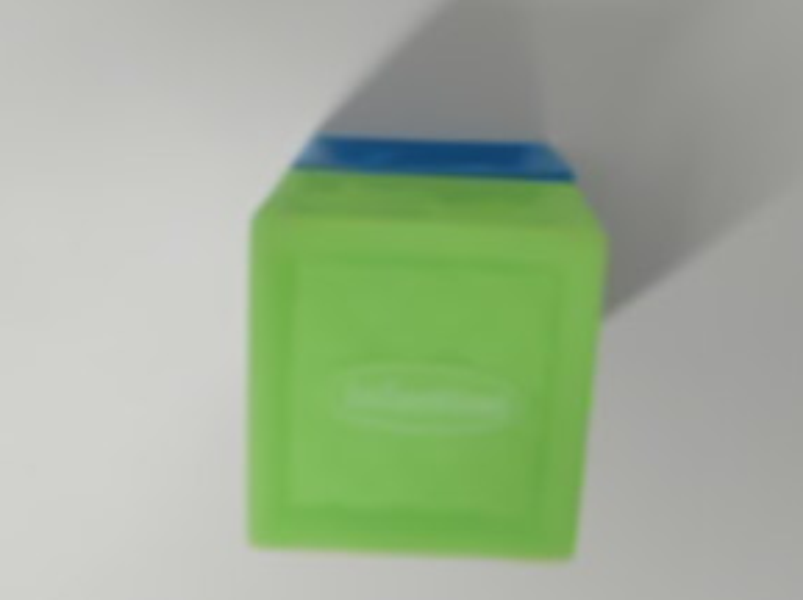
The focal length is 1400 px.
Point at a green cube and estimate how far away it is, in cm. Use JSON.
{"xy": [426, 279], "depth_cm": 21.4}
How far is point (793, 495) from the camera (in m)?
0.336
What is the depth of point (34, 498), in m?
0.339
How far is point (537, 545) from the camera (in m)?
0.227
